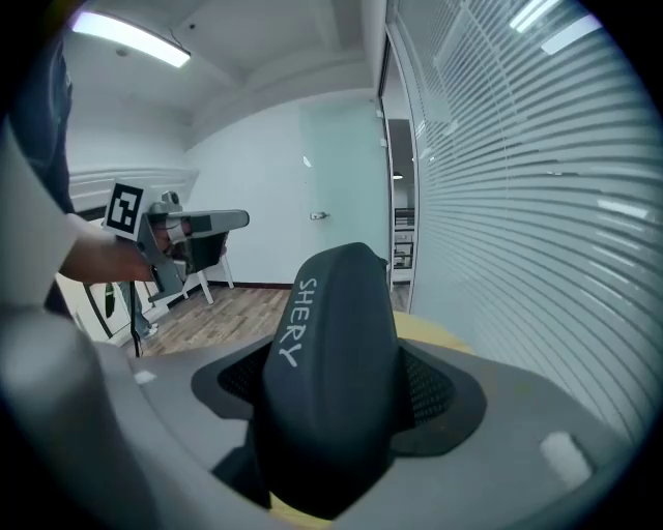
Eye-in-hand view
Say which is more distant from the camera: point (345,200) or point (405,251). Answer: Point (405,251)
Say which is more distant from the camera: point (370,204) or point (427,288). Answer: Point (370,204)
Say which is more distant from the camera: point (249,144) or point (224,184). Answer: Point (224,184)
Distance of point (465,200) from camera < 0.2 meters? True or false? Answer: False
